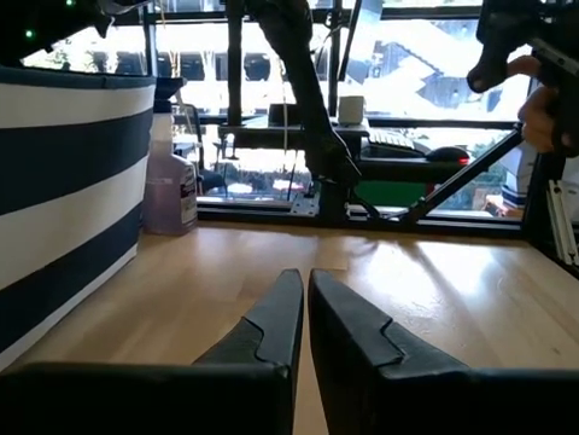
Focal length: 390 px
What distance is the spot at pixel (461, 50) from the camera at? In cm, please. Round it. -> I'd say 333 centimeters.
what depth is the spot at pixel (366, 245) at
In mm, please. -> I'd estimate 688 millimeters.
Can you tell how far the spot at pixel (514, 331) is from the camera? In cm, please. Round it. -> 46 centimeters.
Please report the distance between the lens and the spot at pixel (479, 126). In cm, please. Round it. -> Roughly 347 centimeters.
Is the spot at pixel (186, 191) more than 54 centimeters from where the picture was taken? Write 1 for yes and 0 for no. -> 1
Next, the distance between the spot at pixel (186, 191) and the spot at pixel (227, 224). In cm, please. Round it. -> roughly 11 centimeters
